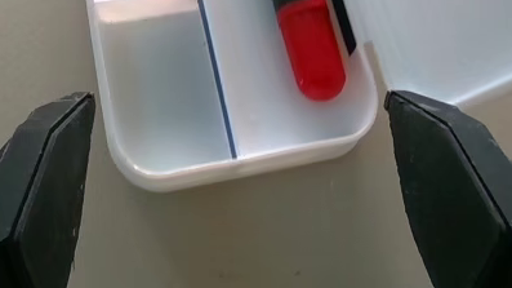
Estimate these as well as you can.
- I'm curious how long the red cap located at <312, 48> is. Give it in cm. Reply in plain English.
- The length of the red cap located at <312, 48> is about 3.5 centimeters.
- Would you mind estimating how wide the red cap located at <312, 48> is? Give it in cm. Reply in plain English.
- The width across the red cap located at <312, 48> works out to 1.6 centimeters.
